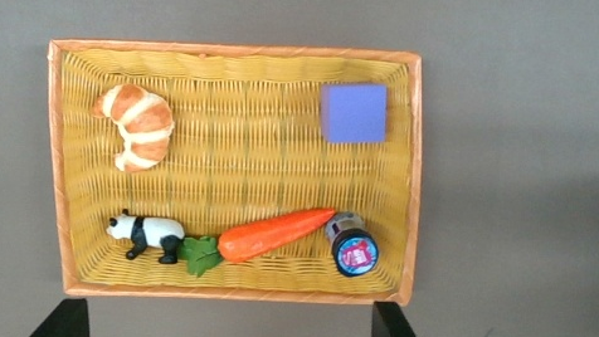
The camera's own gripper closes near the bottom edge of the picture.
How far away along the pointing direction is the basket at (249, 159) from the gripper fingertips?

Looks like 16.6 inches.

